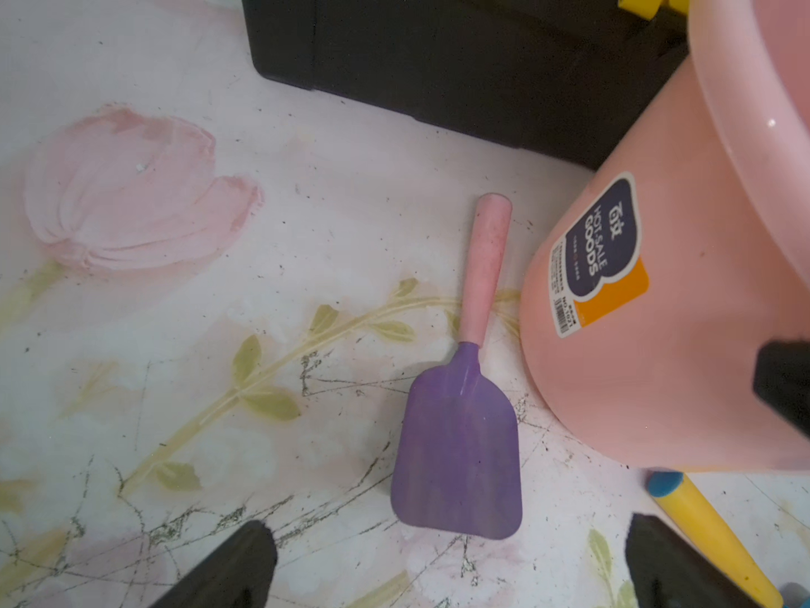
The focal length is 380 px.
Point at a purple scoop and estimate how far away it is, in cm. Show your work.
Location: (455, 485)
Edges: (451, 530), (479, 367)
Size in the image = sqrt((479 - 451)^2 + (530 - 367)^2) = 165 px
Real size ≈ 8.9 cm
Depth = focal length * real size / size in the image = 380 * 8.9 / 165 = 20.5 cm
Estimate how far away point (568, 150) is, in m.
0.332
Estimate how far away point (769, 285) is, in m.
0.106
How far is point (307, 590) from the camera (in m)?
0.179
